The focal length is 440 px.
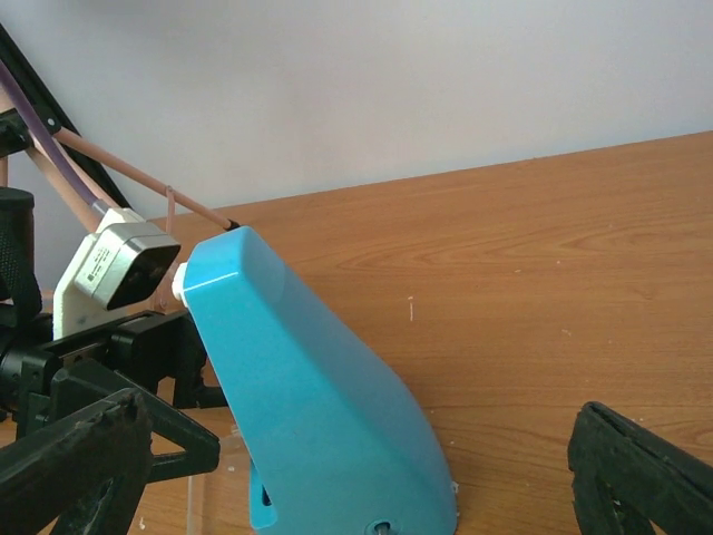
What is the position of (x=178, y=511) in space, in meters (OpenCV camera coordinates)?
(-0.131, 0.181, 0.318)

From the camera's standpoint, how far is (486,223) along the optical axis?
1.572ft

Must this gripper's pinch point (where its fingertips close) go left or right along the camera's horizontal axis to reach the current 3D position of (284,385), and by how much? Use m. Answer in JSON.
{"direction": "left", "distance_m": 0.030}

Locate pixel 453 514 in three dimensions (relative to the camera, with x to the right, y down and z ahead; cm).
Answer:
(5.4, 13.7, 23.8)

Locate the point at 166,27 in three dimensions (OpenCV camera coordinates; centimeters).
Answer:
(-26.6, -33.4, 60.5)

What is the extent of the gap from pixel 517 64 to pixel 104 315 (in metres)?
0.494

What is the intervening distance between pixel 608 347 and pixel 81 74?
82.9cm

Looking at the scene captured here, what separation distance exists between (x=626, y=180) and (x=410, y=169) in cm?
27.5

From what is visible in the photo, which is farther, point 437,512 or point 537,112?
point 537,112

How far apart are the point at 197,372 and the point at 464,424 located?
0.186 metres

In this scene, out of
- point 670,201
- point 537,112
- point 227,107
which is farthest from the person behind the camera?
point 227,107

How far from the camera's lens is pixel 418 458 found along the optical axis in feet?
0.691

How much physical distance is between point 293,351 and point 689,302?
305mm

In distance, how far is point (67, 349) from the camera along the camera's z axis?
223 mm

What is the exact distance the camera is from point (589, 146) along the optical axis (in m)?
0.535

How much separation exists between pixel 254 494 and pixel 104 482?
17.9 cm

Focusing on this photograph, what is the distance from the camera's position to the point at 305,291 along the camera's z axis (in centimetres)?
20.2

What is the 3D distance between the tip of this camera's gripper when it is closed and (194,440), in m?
0.140

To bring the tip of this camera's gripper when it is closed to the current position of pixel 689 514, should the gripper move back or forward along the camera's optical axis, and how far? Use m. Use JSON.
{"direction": "back", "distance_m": 0.029}

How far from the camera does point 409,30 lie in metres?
0.515

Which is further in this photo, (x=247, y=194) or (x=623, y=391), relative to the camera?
(x=247, y=194)

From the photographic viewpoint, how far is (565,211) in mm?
451

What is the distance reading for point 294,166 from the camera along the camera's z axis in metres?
0.687

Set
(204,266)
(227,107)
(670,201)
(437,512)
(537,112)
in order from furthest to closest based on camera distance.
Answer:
(227,107), (537,112), (670,201), (437,512), (204,266)

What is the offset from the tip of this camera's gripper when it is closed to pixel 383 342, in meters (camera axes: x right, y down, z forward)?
(0.023, 0.036, 0.292)

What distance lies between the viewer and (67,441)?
0.069 meters

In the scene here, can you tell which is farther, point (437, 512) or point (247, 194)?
point (247, 194)
